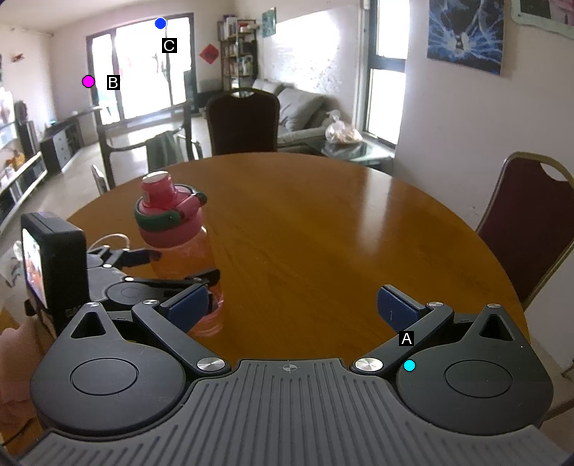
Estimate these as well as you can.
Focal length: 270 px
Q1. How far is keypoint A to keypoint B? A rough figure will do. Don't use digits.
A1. eighteen feet

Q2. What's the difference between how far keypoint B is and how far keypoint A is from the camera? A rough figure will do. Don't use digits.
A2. ten feet

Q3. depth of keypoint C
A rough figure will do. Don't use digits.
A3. ten feet

